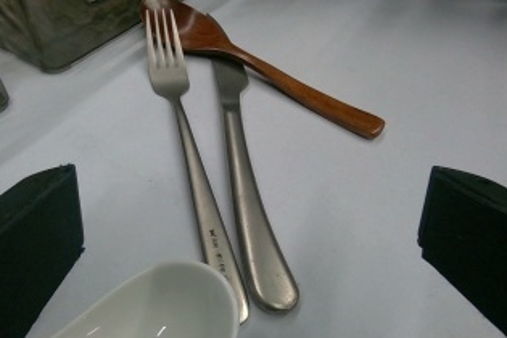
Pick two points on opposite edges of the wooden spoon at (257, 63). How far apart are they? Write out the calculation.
Actual size ≈ 18.0 cm
Edges: (140, 4), (383, 126)
Apparent size = √((383 - 140)² + (126 - 4)²) = 272 px
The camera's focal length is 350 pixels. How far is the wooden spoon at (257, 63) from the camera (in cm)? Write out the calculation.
Depth = focal length × actual size / apparent size = 350 × 18.0 / 272 = 23.2 cm
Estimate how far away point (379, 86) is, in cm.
23.8
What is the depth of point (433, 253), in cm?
7.8
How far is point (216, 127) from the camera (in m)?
0.20
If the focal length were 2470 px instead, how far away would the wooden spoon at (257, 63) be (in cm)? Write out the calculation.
Depth = focal length × actual size / apparent size = 2470 × 18.0 / 272 = 163.5 cm
